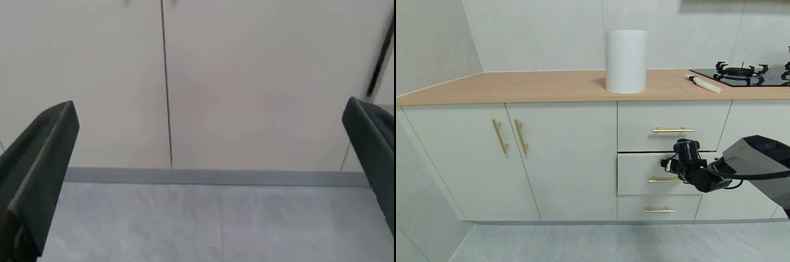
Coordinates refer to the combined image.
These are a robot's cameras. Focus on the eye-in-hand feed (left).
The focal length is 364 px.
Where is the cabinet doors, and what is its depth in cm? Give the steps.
Pixel: (274, 45)
Edges: (166, 46), (378, 46)
Span in pixels = 378 - 166 = 212 px
Actual span ≈ 39.8 cm
Depth = focal length · actual span / span in pixels = 364 · 39.8 / 212 = 68.3 cm
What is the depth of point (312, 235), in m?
0.882
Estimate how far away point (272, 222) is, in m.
0.915
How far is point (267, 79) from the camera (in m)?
0.728
